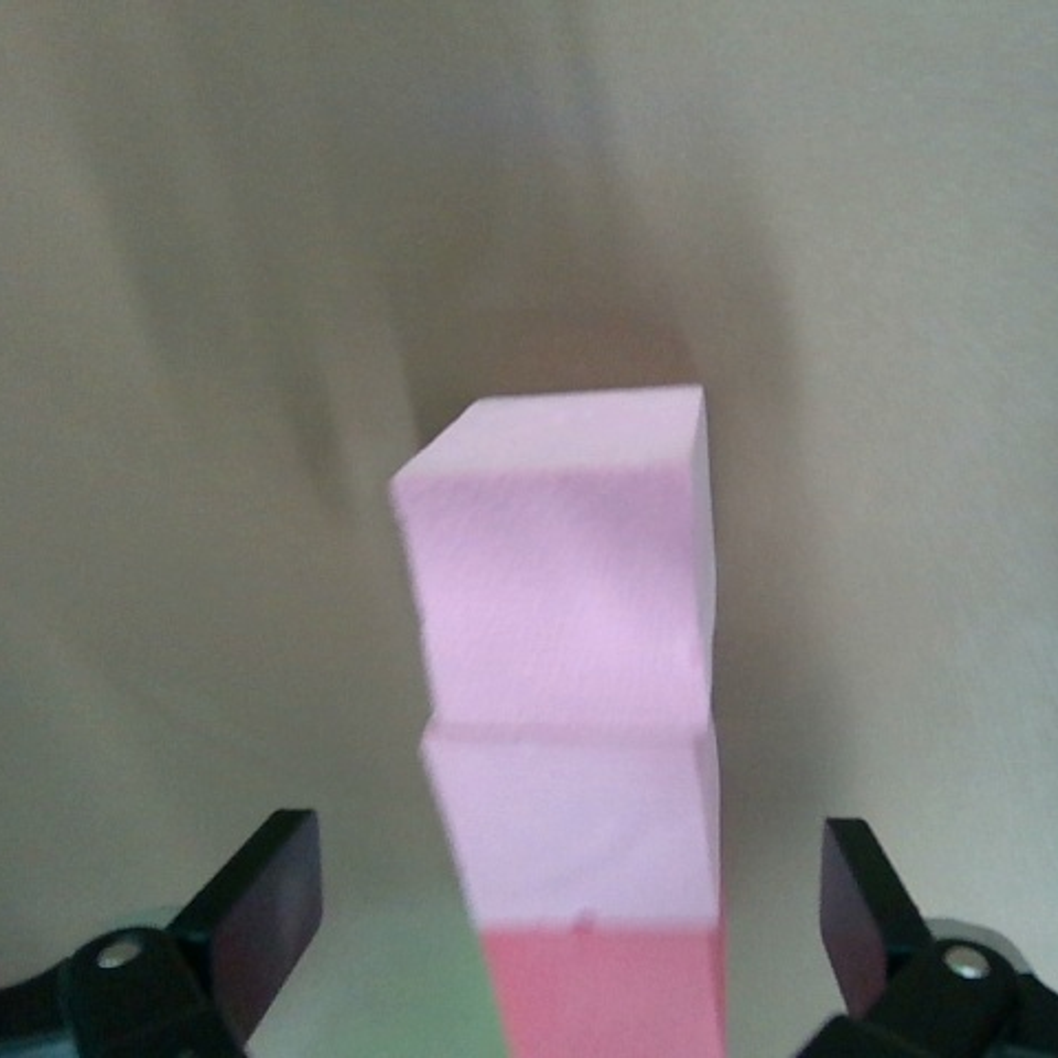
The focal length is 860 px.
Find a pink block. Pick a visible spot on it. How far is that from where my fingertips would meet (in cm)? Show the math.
Where the fingertips would meet: at (572, 861), depth ≈ 16.4 cm
Pink block: at (598, 992), depth ≈ 21.5 cm
Ahead = object depth - fingertip depth = 21.5 - 16.4 = 5.1 cm
Right of the fingertips ≈ 0.3 cm
Down from the fingertips ≈ 5.3 cm
Total distance = √(ahead² + right² + down²) = √(5.1² + 0.3² + 5.3²) = 7.4 cm
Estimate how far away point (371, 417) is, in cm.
22.7
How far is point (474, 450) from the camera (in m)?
0.176
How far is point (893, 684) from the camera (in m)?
0.232
